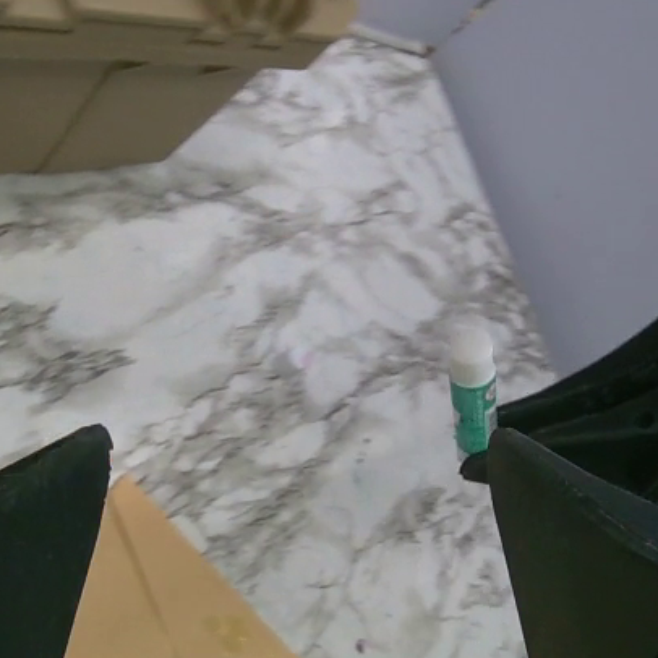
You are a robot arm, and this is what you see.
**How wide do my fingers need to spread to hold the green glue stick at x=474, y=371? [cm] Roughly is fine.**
2

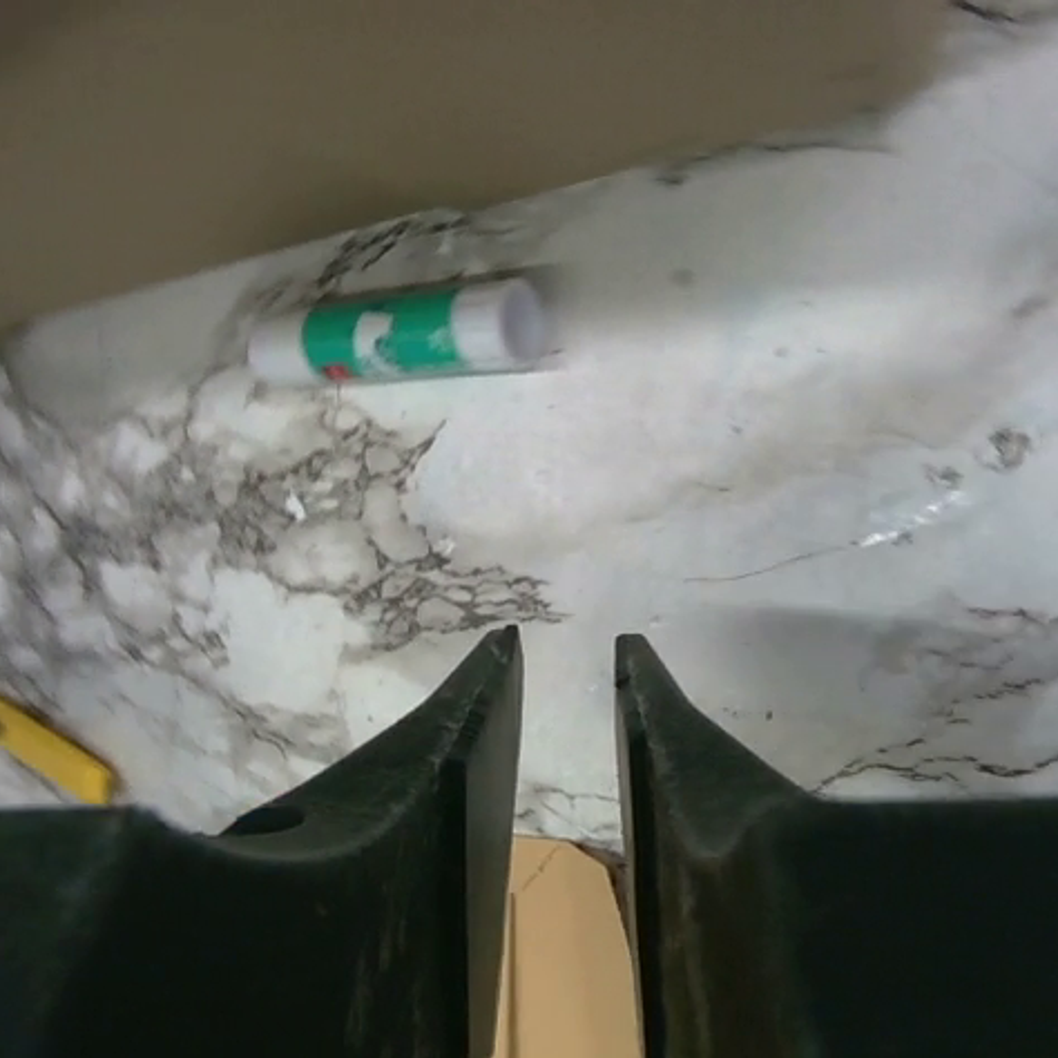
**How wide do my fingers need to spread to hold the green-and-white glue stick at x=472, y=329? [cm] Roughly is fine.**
2

